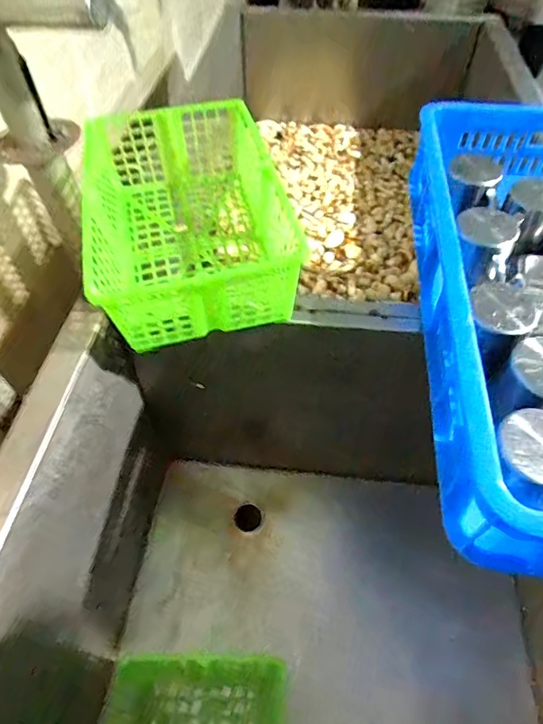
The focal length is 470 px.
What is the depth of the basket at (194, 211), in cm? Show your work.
Opposite edges: (191, 104), (191, 341)
Actual size ≈ 29.2 cm
Apparent size = 341 - 104 = 237 px
Distance = focal length × actual size / apparent size = 470 × 29.2 / 237 = 57.9 cm
